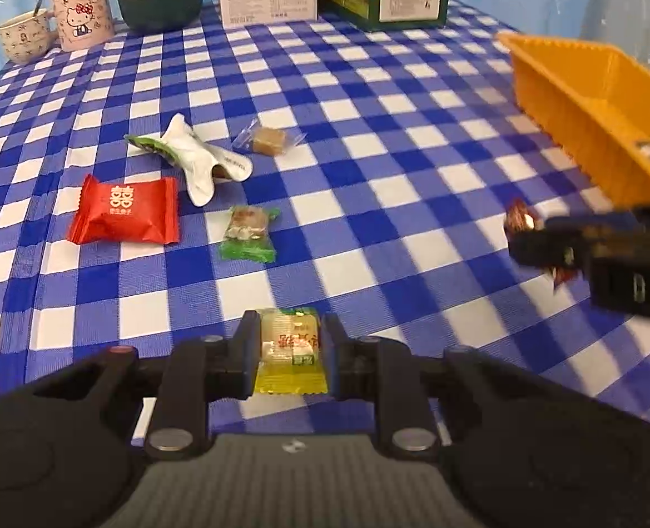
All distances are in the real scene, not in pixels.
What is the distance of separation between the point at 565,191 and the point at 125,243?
0.32 meters

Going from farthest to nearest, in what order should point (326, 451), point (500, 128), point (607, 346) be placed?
1. point (500, 128)
2. point (607, 346)
3. point (326, 451)

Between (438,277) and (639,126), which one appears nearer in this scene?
(438,277)

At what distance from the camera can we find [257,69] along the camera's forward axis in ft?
1.25

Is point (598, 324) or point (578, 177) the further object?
point (578, 177)

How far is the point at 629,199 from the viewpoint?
9.82 inches

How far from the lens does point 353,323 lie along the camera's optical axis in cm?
21.0

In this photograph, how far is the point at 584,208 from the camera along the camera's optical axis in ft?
0.89

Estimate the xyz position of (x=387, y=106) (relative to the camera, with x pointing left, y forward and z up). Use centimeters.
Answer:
(-5.7, 34.4, 13.7)

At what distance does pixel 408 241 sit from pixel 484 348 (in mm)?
80

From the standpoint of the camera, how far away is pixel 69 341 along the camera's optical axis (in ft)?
0.62

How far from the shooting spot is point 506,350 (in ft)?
0.65

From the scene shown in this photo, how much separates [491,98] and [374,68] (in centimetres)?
12.5

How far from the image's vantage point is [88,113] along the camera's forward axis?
1.069ft

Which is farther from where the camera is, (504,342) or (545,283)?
(545,283)

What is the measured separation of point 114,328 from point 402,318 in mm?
151

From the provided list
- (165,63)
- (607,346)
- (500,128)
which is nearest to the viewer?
(607,346)

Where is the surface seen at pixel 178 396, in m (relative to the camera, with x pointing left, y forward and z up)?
(0.027, 0.073, -0.026)

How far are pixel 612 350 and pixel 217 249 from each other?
24.3 cm

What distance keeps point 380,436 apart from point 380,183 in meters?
0.23

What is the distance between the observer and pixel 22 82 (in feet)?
1.28

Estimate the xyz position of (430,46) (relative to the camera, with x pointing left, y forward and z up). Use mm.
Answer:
(-131, 437, 256)

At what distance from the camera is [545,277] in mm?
231
